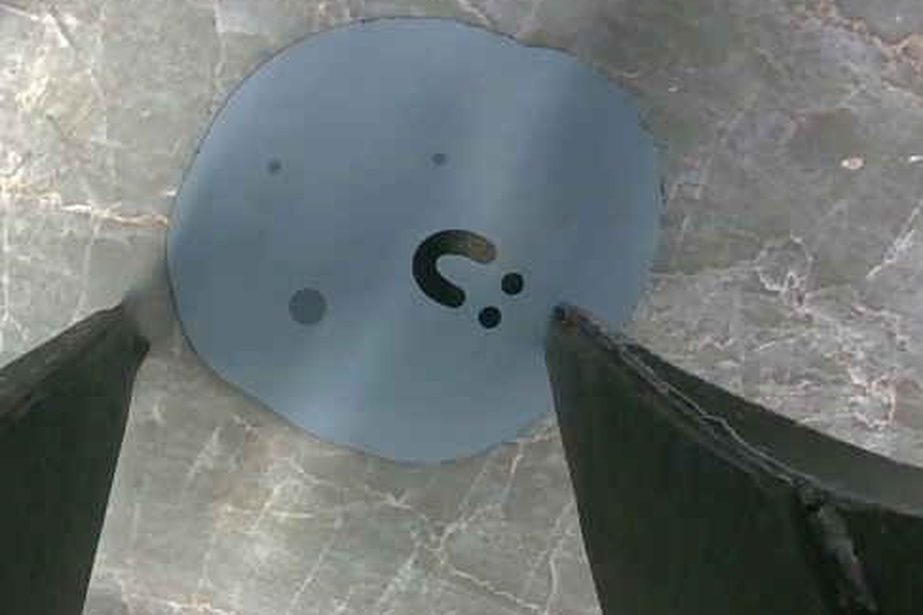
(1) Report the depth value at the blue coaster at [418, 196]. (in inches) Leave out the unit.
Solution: 5.9
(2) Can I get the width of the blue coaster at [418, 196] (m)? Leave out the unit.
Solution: 0.086
